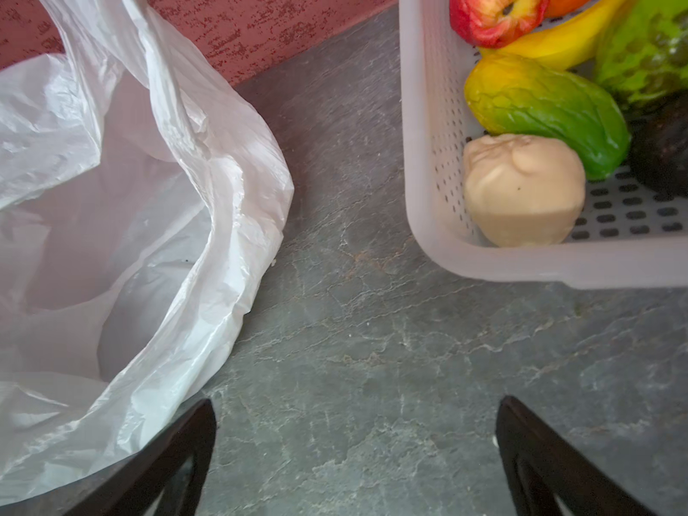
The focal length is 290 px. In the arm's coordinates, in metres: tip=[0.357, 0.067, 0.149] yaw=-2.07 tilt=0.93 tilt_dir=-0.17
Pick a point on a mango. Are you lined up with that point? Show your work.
Mango: pixel (546, 108)
Where the gripper would land if lowered vertically: (427, 401)
Gap right in the image ~ 0.104 m
Gap up in the image ~ 0.170 m
Image right, in the arm's axes = (cos(yaw), sin(yaw)) = (cos(-2.07), sin(-2.07)) = (-0.479, -0.878)
Image up, in the arm's axes = (-sin(yaw), cos(yaw)) = (0.878, -0.479)
Move = gap right * image right + gap up * image up = 0.104 * (-0.479, -0.878) + 0.170 * (0.878, -0.479) = (0.099, -0.173) m
Target = tip + move = (0.357, 0.067) + (0.099, -0.173) = (0.456, -0.106) m
Distance to move = sqrt(0.099**2 + (-0.173)**2) = 0.199 m
Lined up (within 0.02 m)? 0.199 >= 0.02, so no
